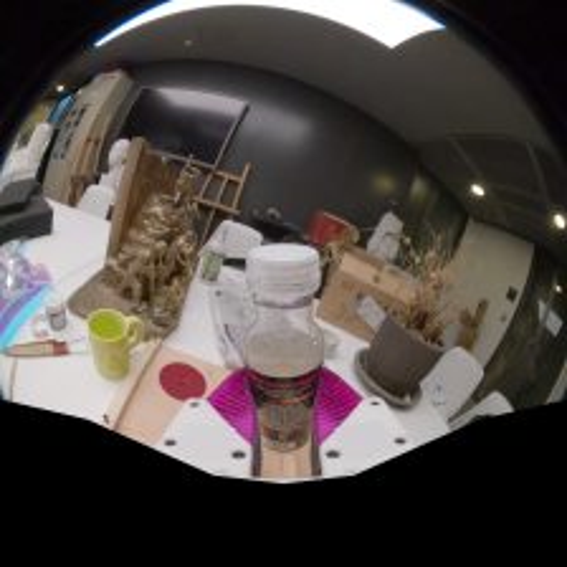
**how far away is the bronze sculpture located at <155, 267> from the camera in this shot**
~42.8 cm.

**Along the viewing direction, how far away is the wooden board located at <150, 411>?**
~25.0 cm.

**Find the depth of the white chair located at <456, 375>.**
~100.0 cm.

